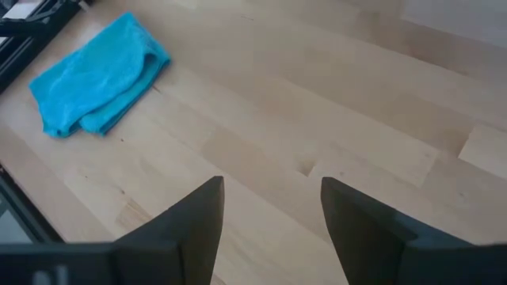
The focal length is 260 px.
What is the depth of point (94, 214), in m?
0.336
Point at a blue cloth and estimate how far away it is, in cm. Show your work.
Position in the image: (89, 89)
Edges: (43, 125), (158, 42)
Span in the image = sqrt((158 - 43)**2 + (125 - 42)**2) = 142 px
True span ~ 22.9 cm
Distance from the camera = focal length * true span / span in the image = 260 * 22.9 / 142 = 41.9 cm
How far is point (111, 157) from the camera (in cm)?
36.2
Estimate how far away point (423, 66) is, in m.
0.293
